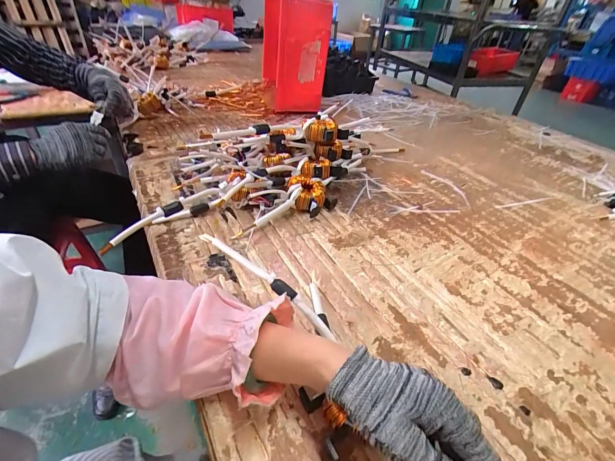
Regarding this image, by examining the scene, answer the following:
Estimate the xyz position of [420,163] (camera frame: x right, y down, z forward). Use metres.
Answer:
(0.266, -0.158, 0.718)

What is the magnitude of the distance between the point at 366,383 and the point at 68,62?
962 mm

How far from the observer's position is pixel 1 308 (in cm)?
18.3

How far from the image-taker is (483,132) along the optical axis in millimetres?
895

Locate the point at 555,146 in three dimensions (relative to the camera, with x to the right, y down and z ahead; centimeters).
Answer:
(66.7, -22.5, 82.5)

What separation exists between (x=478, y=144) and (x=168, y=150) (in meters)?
0.793

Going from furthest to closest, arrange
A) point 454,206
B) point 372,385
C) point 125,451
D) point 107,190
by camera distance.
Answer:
point 107,190 > point 454,206 > point 125,451 > point 372,385

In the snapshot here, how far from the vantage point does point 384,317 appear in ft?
1.262

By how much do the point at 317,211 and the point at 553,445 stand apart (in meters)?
0.396

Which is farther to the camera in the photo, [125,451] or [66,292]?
[125,451]

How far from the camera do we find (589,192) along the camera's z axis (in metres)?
0.657

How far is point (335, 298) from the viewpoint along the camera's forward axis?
1.323ft

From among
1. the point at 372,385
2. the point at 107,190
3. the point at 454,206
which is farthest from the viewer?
the point at 107,190

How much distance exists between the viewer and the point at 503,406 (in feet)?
1.020

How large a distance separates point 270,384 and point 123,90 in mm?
751

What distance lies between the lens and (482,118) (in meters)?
0.957

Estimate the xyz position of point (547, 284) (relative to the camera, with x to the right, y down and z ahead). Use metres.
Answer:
(0.348, 0.079, 0.443)

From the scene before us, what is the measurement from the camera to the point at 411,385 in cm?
21.7

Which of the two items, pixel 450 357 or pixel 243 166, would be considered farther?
pixel 243 166

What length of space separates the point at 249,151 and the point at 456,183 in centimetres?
43.5

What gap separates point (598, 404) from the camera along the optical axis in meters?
0.318

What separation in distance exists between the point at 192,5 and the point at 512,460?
2852 millimetres

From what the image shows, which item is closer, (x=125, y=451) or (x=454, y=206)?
(x=125, y=451)
